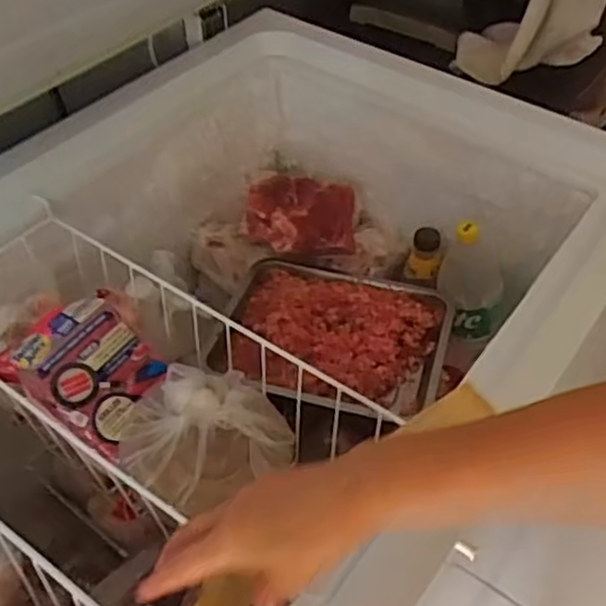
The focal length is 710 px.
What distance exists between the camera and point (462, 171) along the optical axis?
0.978 metres

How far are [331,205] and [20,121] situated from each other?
1.410 feet

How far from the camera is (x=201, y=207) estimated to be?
113.0cm

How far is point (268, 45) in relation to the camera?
42.04 inches

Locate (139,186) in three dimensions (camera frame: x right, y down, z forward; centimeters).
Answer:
(-24.0, -17.2, 105.5)

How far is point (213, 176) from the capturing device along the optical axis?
112.4 cm

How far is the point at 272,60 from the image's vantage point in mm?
1078

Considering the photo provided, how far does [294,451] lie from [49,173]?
1.695ft

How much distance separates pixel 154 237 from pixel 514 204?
53.6 centimetres

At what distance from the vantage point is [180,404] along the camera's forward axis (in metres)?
0.734

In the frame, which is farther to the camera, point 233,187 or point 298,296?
point 233,187

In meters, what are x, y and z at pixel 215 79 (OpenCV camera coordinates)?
(-0.136, -0.347, 1.105)

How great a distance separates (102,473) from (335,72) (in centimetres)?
65.6

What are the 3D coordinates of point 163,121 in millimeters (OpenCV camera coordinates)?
(-204, -266, 1048)

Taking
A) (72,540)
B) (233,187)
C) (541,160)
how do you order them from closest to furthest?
(541,160)
(72,540)
(233,187)

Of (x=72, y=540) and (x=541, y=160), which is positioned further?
(x=72, y=540)

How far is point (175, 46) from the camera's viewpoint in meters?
1.097

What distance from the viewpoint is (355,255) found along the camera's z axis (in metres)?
1.083

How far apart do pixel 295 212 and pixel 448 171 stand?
226mm

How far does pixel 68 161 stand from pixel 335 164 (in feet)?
1.314

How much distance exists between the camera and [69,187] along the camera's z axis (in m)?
1.000

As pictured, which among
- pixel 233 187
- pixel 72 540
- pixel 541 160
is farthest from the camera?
pixel 233 187

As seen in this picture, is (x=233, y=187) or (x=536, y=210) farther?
(x=233, y=187)
